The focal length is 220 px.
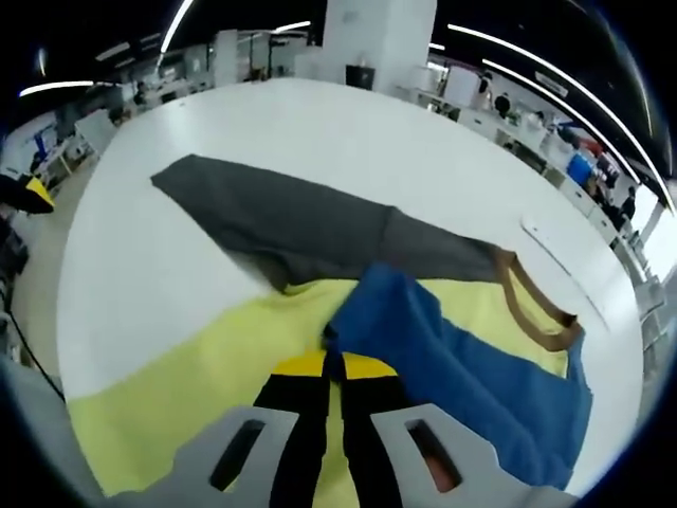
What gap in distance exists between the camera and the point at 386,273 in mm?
162

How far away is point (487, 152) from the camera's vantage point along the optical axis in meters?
0.490

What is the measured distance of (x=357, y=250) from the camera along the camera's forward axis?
184mm

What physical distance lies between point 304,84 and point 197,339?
1278mm

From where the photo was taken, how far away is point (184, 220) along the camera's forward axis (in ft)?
0.629

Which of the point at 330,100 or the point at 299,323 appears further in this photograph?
the point at 330,100

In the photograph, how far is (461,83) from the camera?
1.408m

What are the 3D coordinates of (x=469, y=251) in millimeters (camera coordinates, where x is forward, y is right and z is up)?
(195, 134, 4)

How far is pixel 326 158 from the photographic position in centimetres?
29.8

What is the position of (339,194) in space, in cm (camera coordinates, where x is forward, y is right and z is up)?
(23.6, 0.5, 6.6)

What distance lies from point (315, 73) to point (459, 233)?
3.403m

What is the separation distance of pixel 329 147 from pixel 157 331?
0.330 meters

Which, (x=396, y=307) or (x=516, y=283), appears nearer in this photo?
(x=396, y=307)

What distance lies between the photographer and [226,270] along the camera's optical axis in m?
0.160

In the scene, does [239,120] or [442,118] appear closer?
[239,120]

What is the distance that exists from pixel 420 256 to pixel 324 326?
104 mm

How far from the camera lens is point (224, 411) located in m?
0.094

